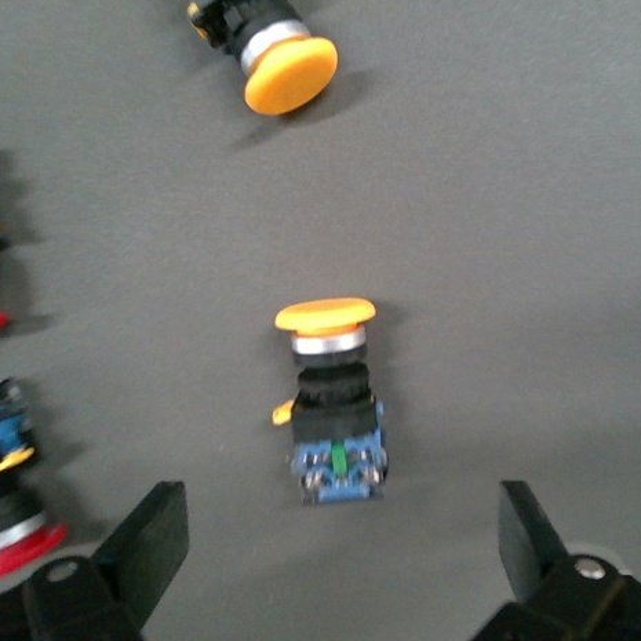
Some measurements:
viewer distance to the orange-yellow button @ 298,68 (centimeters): 19.3
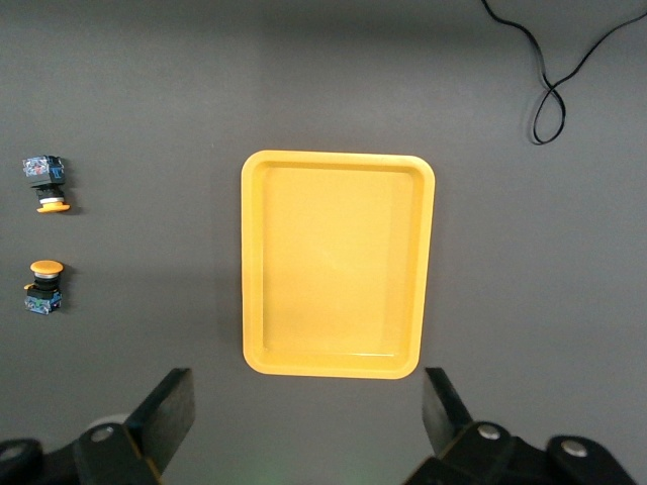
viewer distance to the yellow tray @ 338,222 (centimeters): 57.2
